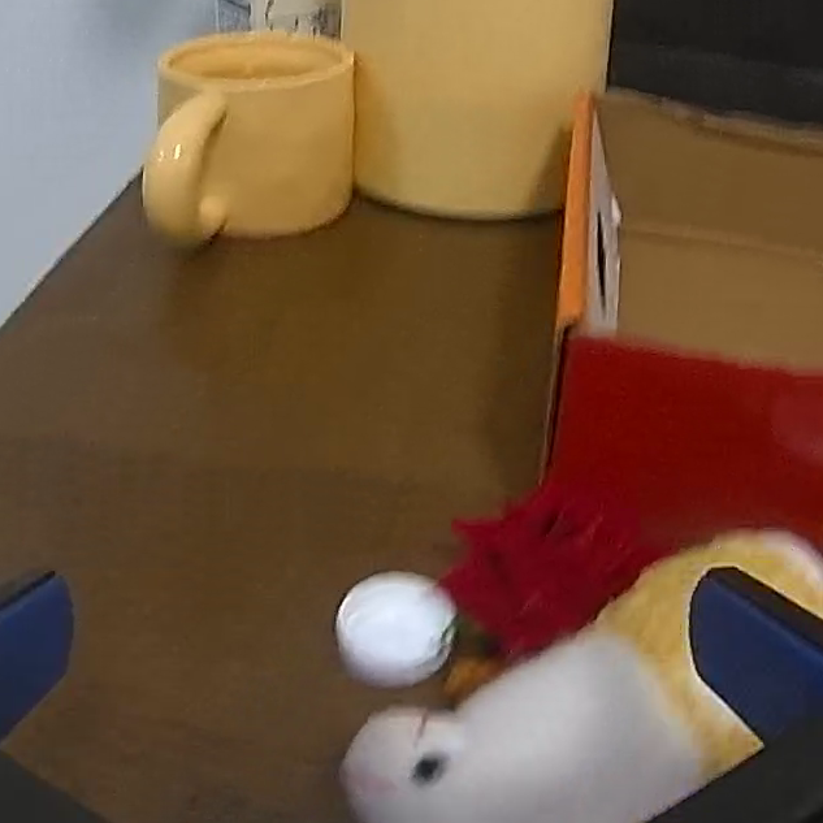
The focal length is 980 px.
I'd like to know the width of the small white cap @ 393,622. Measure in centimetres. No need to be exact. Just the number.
3

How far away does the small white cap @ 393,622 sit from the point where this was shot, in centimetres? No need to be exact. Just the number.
24

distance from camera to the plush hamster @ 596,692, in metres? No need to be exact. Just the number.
0.18

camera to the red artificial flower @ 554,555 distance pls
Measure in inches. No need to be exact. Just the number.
9

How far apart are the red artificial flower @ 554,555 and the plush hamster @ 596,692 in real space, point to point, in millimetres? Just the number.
59

